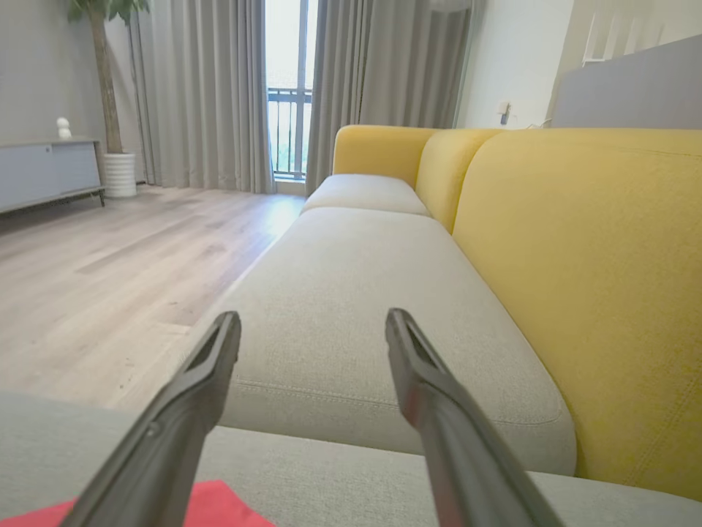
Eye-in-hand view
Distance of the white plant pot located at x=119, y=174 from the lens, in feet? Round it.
9 feet
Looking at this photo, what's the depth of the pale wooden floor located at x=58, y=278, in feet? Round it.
5 feet
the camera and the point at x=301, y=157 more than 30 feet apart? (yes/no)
no
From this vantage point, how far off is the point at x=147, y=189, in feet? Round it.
11 feet
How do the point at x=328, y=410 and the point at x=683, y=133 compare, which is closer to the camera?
the point at x=328, y=410
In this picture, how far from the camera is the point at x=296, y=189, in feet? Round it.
12 feet
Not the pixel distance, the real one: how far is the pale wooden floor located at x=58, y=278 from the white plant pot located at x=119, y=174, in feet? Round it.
6 feet
